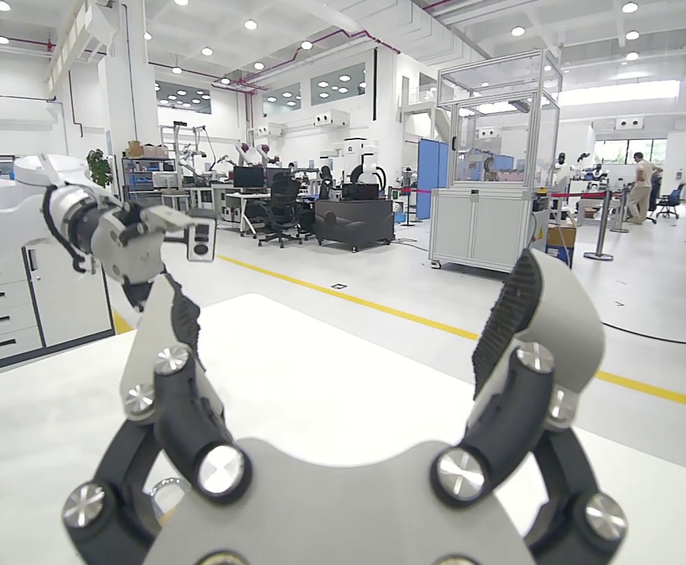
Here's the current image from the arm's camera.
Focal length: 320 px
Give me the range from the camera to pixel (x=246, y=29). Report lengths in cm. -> 548 cm
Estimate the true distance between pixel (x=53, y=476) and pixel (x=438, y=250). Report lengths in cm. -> 357 cm
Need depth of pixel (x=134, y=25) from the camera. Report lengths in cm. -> 396 cm
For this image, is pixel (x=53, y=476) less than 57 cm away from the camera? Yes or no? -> Yes
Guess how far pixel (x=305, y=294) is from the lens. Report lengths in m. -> 2.97 m
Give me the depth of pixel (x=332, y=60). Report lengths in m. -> 6.30 m
